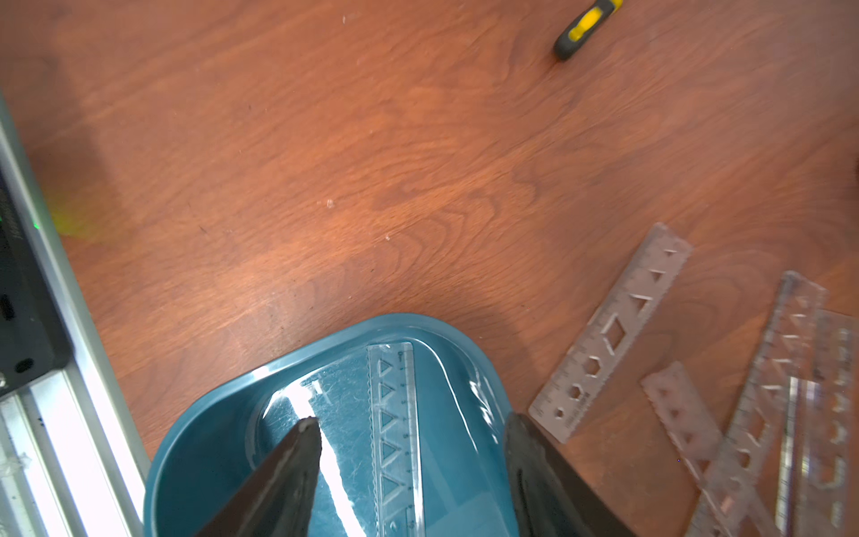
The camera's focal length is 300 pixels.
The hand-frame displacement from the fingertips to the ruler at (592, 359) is 11.9 cm right, 5.9 cm down and 9.8 cm forward.
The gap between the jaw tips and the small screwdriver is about 26.8 cm.
